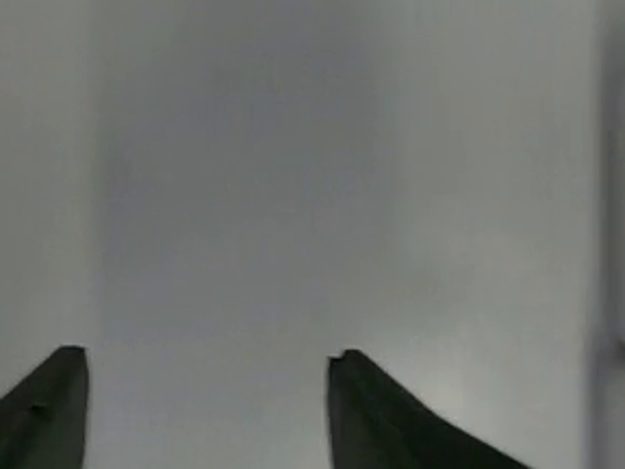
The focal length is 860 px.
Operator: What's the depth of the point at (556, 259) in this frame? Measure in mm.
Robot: About 289mm from the camera.
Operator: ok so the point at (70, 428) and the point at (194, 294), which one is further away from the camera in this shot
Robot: The point at (194, 294).
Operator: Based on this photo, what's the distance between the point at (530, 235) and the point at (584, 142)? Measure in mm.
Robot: About 34mm.
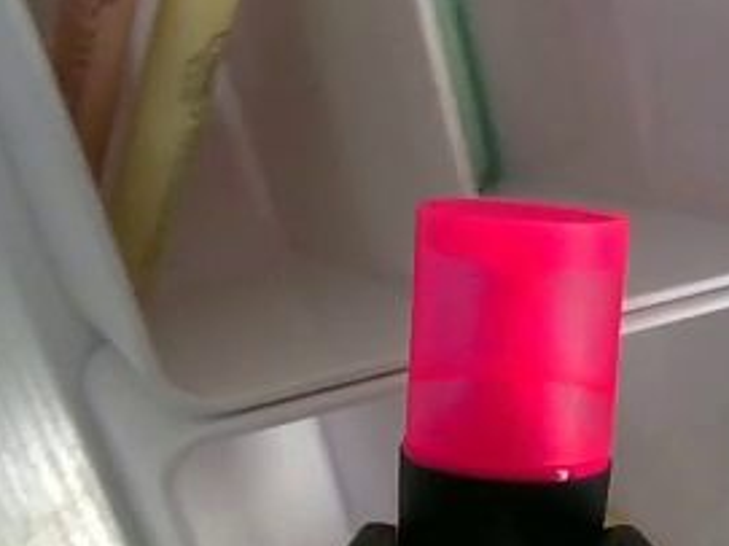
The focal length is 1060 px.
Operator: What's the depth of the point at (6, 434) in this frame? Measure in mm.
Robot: About 223mm from the camera.
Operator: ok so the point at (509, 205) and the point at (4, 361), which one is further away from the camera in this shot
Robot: The point at (4, 361).
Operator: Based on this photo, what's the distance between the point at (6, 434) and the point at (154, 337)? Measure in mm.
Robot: About 44mm.
